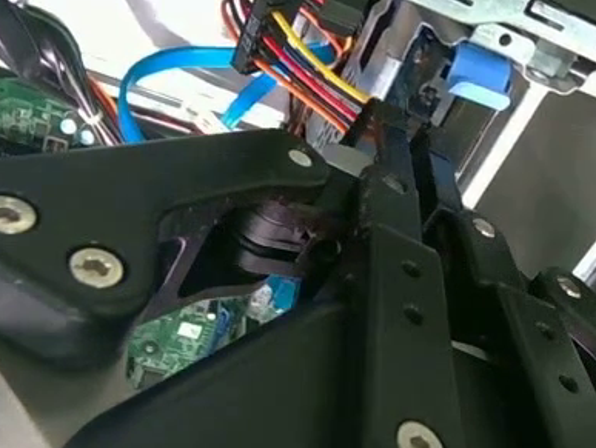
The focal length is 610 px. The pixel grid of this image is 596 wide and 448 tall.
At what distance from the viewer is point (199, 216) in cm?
9.2

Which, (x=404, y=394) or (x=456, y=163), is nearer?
(x=404, y=394)

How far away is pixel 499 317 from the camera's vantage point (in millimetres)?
95

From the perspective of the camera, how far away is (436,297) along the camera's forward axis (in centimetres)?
8.8

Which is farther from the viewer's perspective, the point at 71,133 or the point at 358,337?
the point at 71,133

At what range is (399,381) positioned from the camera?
7.1 cm

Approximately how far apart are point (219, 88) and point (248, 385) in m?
0.271

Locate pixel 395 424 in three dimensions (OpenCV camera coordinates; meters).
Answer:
(0.010, 0.021, 0.065)

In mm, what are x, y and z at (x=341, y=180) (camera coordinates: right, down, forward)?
(9, -8, 119)

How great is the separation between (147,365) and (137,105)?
18.7 centimetres

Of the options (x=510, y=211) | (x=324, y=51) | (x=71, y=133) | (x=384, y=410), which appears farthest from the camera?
(x=71, y=133)

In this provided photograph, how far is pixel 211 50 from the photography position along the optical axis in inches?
7.66

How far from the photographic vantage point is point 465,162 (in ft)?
0.575

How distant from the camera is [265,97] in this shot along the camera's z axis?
31.6 cm

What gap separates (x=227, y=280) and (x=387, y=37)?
100mm

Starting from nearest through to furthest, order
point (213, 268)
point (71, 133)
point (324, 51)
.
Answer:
1. point (213, 268)
2. point (324, 51)
3. point (71, 133)

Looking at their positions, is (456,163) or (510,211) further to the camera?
(510,211)

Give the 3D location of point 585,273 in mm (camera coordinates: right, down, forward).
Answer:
(89, 15, 182)

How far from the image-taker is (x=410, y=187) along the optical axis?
0.122 m

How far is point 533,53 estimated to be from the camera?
0.490ft

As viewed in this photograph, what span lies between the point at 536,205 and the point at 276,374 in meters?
0.201

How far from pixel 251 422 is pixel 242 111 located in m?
0.201

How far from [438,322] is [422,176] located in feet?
0.205
